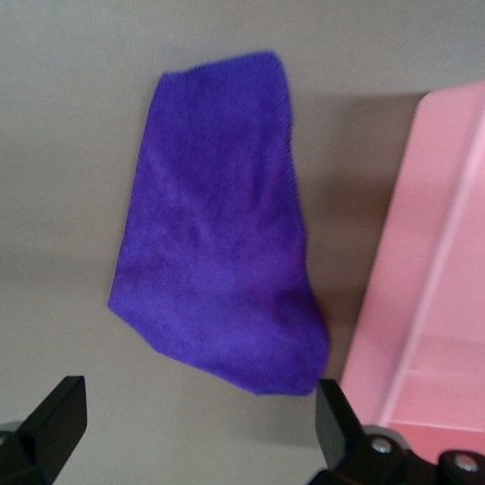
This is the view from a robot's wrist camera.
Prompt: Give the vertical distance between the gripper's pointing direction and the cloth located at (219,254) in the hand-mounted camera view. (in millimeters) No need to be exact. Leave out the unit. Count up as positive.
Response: 34

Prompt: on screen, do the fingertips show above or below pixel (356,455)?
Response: above

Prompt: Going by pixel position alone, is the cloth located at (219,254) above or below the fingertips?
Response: above

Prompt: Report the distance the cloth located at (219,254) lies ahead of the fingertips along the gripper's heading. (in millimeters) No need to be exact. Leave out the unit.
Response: 157

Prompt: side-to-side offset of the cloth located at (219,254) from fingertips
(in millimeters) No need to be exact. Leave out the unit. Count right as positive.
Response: 3

